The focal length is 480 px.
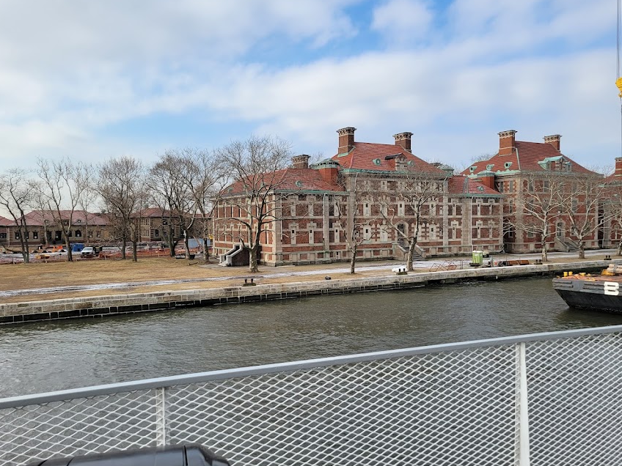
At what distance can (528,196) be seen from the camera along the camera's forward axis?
55977 mm

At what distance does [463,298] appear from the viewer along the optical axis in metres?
28.7

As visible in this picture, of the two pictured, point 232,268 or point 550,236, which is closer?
point 232,268

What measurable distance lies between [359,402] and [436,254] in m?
43.1

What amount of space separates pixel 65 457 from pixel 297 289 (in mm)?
27895

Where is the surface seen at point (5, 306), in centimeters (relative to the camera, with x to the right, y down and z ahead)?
(-1448, 350, 2340)

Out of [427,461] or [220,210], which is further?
[220,210]

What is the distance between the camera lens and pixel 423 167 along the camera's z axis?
50.2 m

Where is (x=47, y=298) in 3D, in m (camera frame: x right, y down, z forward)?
(-13.78, 3.44, 25.71)

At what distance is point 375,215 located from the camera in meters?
49.1

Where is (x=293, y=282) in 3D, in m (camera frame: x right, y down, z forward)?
(-1.11, 3.24, 31.30)

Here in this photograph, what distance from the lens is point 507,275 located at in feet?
124

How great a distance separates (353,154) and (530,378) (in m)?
46.4

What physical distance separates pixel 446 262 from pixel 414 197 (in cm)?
776

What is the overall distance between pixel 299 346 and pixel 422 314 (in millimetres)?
8406

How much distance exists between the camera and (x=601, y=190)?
60030mm

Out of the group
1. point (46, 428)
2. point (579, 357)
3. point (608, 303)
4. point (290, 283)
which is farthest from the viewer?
point (290, 283)

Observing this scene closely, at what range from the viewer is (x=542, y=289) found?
32.5m

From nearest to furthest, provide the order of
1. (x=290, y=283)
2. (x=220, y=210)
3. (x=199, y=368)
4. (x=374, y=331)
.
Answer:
(x=199, y=368) < (x=374, y=331) < (x=290, y=283) < (x=220, y=210)

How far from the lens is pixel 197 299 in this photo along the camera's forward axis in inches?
1079

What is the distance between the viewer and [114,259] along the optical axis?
53.1m

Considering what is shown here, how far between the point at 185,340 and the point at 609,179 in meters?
70.9

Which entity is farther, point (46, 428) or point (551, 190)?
point (551, 190)
